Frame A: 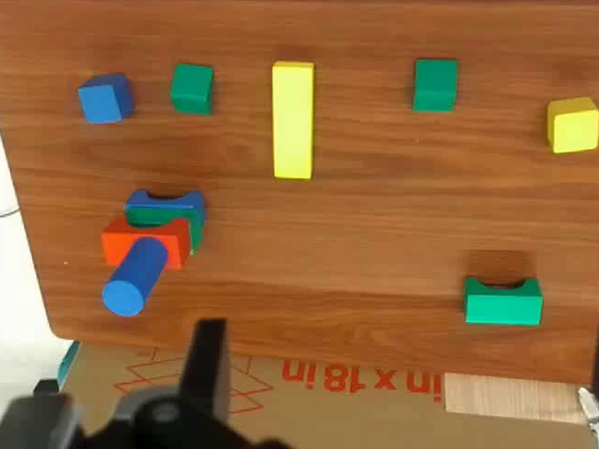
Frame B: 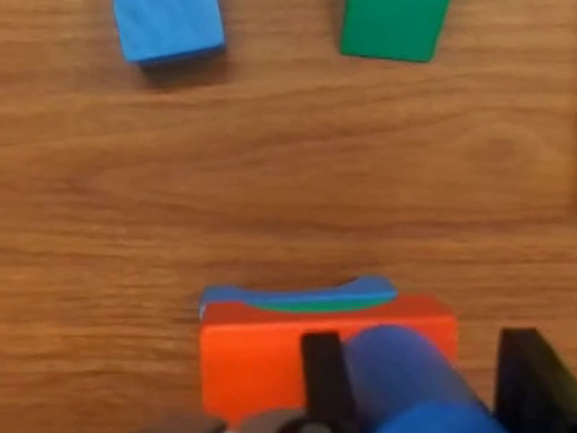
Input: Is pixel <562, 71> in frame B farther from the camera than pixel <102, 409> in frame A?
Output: No.
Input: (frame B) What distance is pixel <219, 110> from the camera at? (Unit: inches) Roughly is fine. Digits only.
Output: 11
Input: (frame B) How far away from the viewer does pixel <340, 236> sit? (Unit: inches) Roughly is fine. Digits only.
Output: 11
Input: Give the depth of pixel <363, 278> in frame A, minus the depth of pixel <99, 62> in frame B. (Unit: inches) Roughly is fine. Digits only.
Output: 12
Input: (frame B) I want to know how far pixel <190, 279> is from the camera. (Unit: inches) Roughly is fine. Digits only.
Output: 11
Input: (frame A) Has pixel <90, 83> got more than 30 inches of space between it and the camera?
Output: No.
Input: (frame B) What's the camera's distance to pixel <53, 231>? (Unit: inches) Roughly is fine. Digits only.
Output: 11
